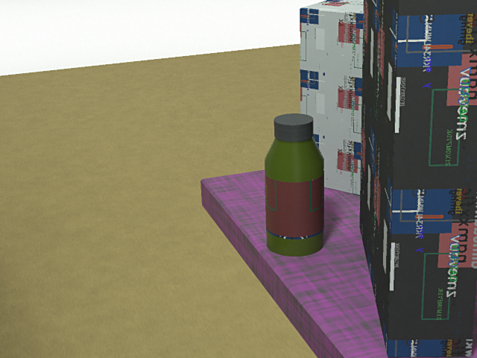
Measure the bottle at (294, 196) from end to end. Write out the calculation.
Physical size: about 11.1 cm
Endpoints: (294, 113), (294, 256)
Size in pixels = 256 - 113 = 143 px
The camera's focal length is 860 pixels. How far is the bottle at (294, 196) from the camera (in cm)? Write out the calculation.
Depth = focal length * physical size / size in pixels = 860 * 11.1 / 143 = 66.8 cm
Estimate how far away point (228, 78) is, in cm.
447.0
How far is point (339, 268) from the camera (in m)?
0.649
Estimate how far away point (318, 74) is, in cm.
76.6
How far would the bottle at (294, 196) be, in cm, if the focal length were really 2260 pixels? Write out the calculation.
Depth = focal length * physical size / size in pixels = 2260 * 11.1 / 143 = 175.4 cm
